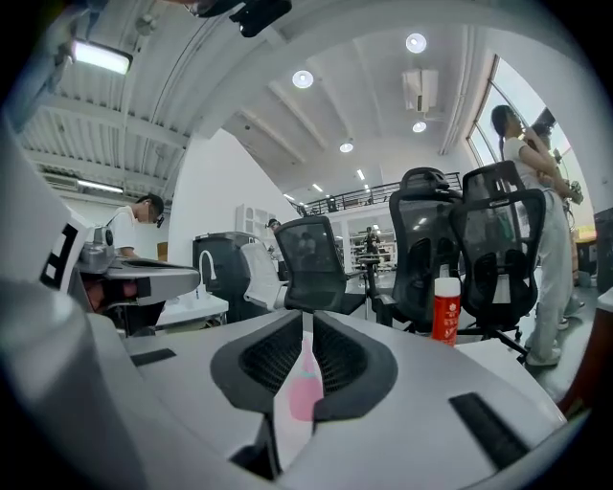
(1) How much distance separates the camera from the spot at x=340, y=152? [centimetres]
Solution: 535.5 cm from the camera.
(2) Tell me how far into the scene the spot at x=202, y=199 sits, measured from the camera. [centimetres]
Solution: I'd estimate 147.3 cm.
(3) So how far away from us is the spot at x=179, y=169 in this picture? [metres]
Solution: Maybe 1.279 m.
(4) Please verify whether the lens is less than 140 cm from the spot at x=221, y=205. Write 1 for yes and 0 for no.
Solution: 0
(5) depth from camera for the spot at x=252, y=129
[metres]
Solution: About 4.348 m.
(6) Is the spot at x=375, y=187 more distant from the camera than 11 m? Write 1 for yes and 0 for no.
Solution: 0
